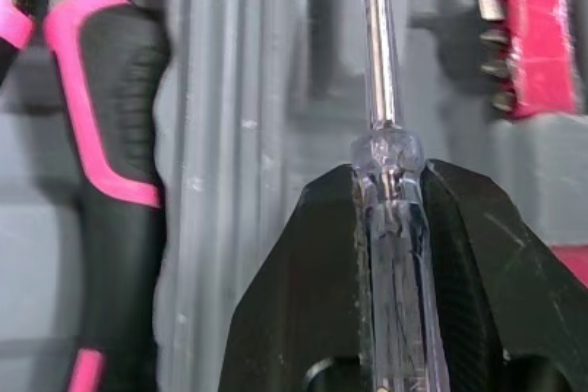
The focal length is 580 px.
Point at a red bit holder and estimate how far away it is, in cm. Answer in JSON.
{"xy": [530, 21], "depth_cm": 13.6}
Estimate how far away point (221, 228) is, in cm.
10.9
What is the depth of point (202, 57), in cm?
11.4
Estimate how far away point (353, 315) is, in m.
0.062
